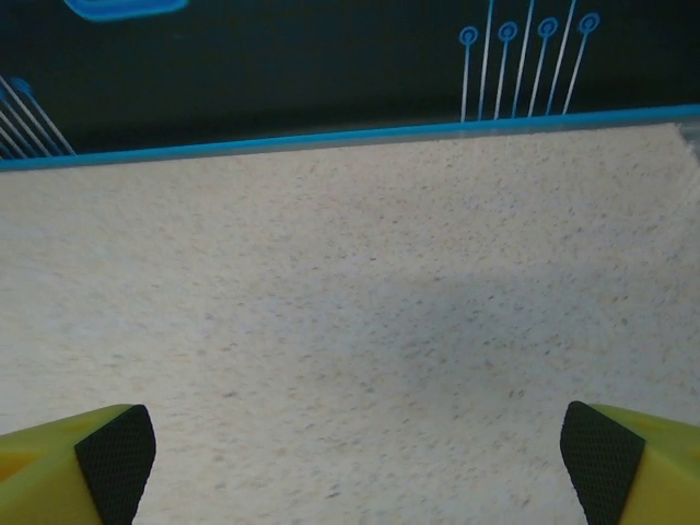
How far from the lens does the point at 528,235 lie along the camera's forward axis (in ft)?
1.181

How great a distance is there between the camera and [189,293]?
14.67 inches

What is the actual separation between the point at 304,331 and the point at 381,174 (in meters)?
0.187

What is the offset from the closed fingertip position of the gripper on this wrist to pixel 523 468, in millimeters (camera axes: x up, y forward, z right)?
(-86, 162, 102)

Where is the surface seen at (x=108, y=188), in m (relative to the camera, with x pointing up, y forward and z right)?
(0.089, 0.484, -0.277)

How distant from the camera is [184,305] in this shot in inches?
14.40

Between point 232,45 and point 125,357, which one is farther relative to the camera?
point 232,45

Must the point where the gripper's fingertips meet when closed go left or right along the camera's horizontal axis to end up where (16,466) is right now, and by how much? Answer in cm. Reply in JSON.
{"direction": "left", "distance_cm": 5.7}

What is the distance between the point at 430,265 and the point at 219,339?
7.13 inches

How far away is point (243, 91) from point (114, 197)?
186 millimetres

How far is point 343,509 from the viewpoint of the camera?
255 mm

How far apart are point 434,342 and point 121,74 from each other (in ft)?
1.460

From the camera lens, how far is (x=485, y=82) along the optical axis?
44.8cm

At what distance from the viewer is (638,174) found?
1.267 feet

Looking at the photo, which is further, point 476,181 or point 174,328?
point 476,181

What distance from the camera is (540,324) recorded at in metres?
0.310

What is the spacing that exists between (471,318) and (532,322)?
4.3 centimetres

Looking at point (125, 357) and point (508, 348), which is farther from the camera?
point (125, 357)

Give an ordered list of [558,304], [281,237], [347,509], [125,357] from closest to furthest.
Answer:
[347,509] → [558,304] → [125,357] → [281,237]

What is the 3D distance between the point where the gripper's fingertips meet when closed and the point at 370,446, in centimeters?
19.9

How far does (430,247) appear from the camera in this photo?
367 mm

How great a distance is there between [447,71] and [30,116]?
0.501 meters

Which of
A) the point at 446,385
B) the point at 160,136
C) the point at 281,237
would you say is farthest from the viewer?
the point at 160,136

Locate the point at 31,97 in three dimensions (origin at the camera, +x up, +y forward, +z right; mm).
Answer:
(200, 502, -380)

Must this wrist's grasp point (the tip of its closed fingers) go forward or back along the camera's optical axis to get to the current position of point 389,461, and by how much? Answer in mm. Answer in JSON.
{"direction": "forward", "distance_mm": 175}

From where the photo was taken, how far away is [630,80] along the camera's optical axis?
436mm

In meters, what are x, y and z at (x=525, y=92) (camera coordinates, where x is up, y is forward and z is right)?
(0.186, 0.453, 0.186)
